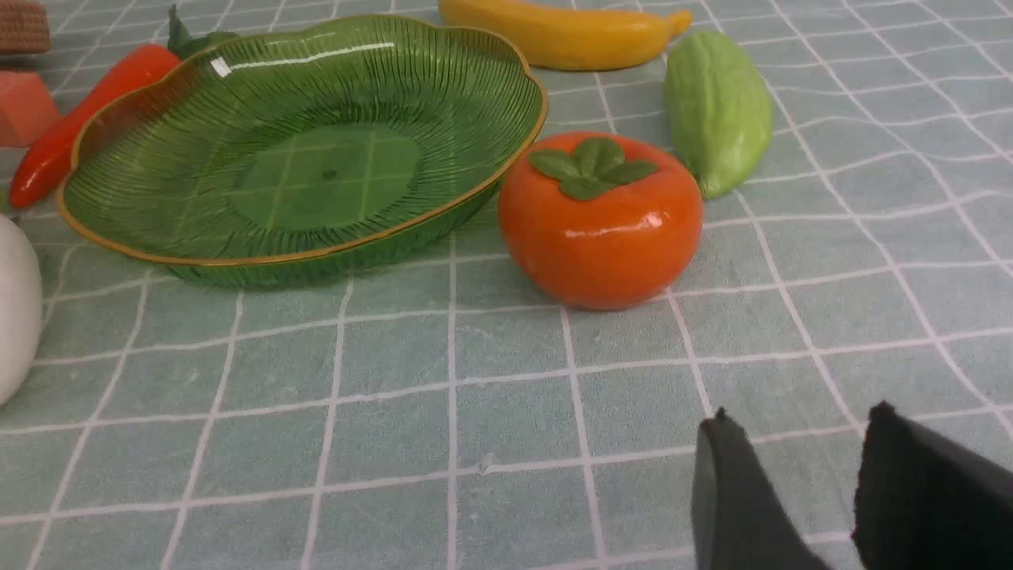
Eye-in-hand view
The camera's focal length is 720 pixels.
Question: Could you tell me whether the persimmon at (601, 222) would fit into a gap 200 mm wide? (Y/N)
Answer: Y.

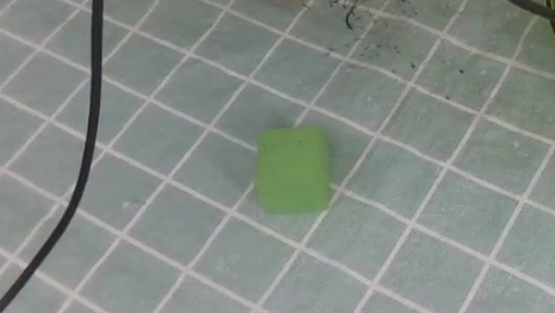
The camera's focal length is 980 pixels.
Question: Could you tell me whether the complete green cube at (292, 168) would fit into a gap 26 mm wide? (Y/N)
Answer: N.

